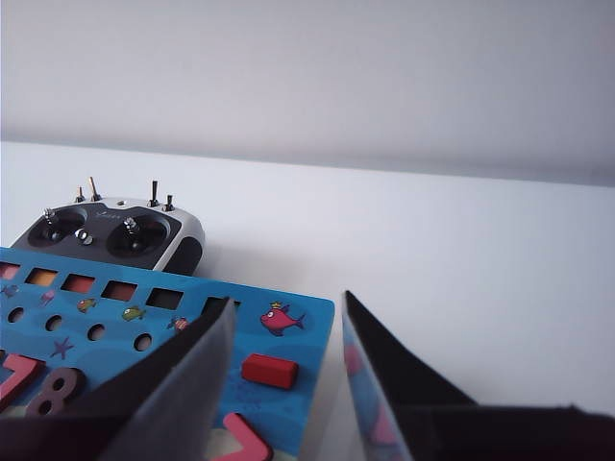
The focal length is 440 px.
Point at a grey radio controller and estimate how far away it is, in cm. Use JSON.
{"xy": [110, 235], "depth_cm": 37.6}
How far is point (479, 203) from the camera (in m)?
0.47
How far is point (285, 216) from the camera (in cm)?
48.9
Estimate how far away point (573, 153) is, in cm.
49.0
